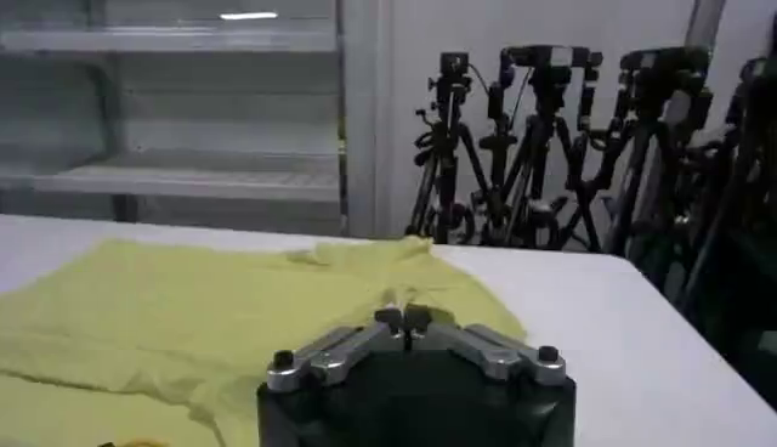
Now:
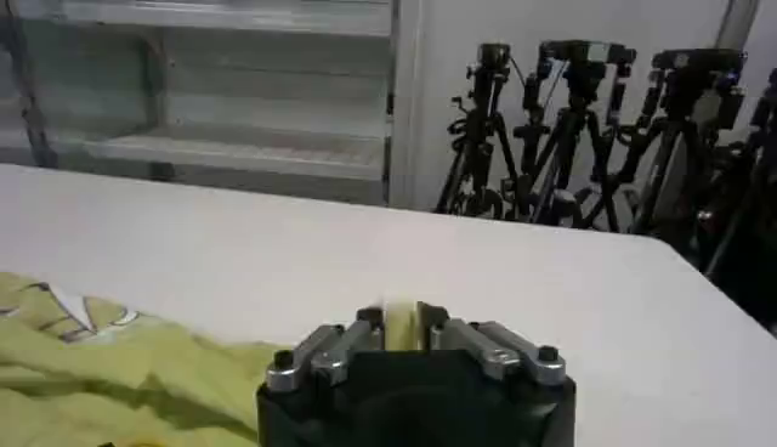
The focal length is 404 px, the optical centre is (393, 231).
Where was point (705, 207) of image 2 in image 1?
[683, 211]
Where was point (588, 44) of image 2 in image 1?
[550, 48]
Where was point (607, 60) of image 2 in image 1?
[571, 64]
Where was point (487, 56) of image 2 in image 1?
[446, 66]
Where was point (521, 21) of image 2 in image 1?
[485, 29]
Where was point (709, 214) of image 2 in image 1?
[687, 218]
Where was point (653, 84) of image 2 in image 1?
[622, 86]
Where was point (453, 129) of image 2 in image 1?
[420, 143]
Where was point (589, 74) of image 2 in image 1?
[553, 80]
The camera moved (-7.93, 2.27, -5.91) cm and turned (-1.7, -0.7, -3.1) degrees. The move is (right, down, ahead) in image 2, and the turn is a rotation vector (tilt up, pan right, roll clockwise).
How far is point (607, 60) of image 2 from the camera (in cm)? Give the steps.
In image 1: (571, 64)
Lens distortion: small
With the camera's turn undone = (571, 64) rotated by (1.7, 0.7, 3.1) degrees = (588, 59)
Disparity in x = 588 - 607 = -19 px
Pixels from centre = 588 - 393 = 195 px
Depth = (focal length * move right - pixels from centre * move ahead) / disparity = (404 * (-7.93) - 195 * (-5.91)) / (-19) = (-3203.72 - (-1152.45)) / (-19) = -2051.27 / (-19) = 108.0 cm
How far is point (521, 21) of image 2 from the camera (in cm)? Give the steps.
In image 1: (485, 29)
Lens distortion: small
With the camera's turn undone = (485, 29) rotated by (1.7, 0.7, 3.1) degrees = (503, 19)
Disparity in x = 503 - 521 = -18 px
Pixels from centre = 503 - 393 = 110 px
Depth = (focal length * move right - pixels from centre * move ahead) / disparity = (404 * (-7.93) - 110 * (-5.91)) / (-18) = (-3203.72 - (-650.1)) / (-18) = -2553.62 / (-18) = 141.9 cm
